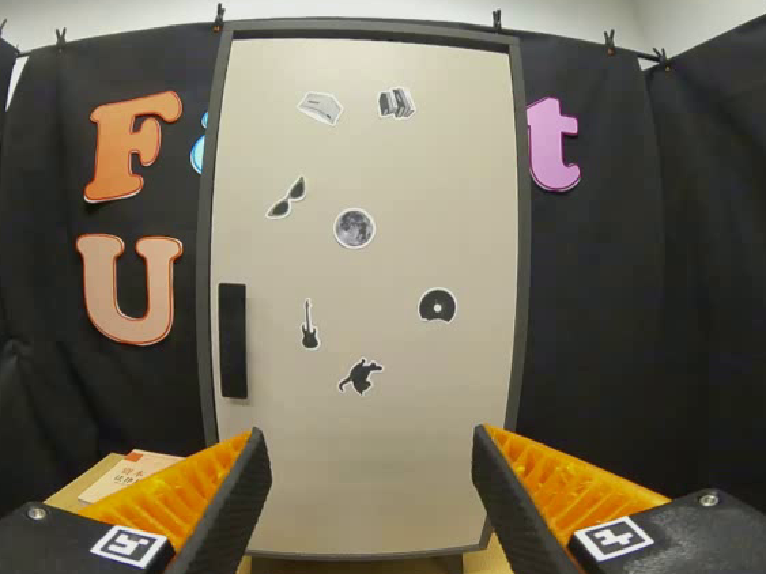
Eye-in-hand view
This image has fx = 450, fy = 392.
Would the cabinet make it through a 50 cm-wide passage? True or false?
True
Give me the range from the camera to the cardboard box. Round it.
It's about 64 cm away.
What's the spatial distance between the cardboard box seen at (119,478) and the handle seen at (231,340)? Round it.
54 cm or so.
